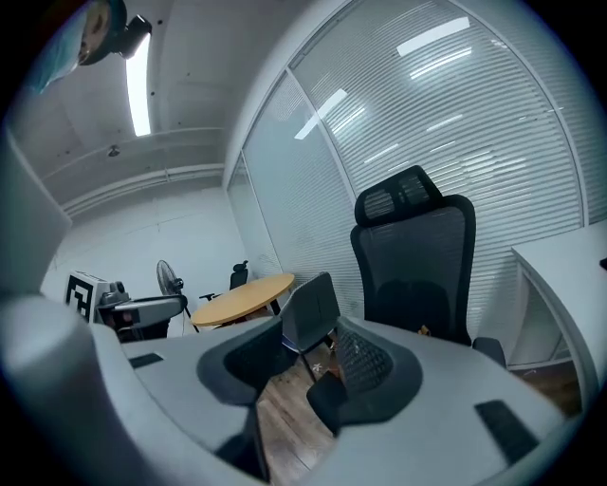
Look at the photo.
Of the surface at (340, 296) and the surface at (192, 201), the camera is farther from the surface at (192, 201).
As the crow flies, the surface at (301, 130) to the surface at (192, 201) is 91.5 in.
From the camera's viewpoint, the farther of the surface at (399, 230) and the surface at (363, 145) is the surface at (363, 145).
